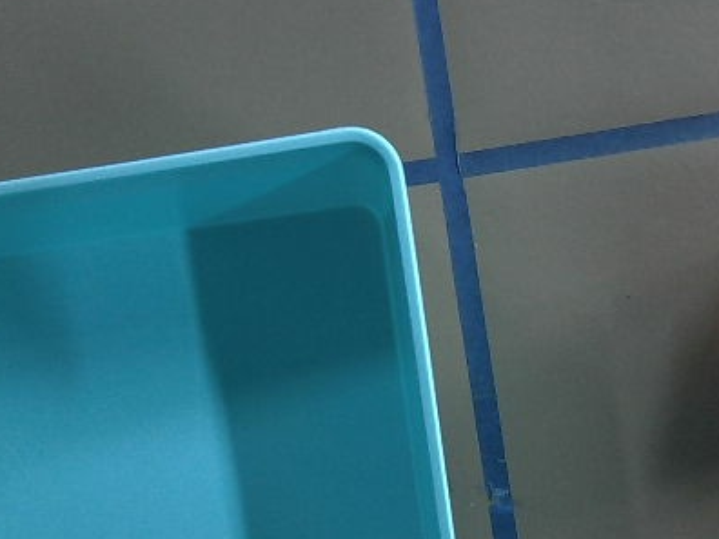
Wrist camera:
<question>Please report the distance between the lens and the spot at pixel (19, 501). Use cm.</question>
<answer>34.9 cm</answer>
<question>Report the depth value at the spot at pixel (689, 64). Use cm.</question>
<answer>33.8 cm</answer>
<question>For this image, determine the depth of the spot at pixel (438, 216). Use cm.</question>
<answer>34.3 cm</answer>
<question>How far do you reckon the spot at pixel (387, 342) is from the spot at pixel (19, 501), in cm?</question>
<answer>16.7 cm</answer>
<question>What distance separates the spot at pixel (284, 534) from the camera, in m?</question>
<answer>0.342 m</answer>
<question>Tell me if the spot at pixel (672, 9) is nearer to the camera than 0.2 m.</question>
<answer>no</answer>
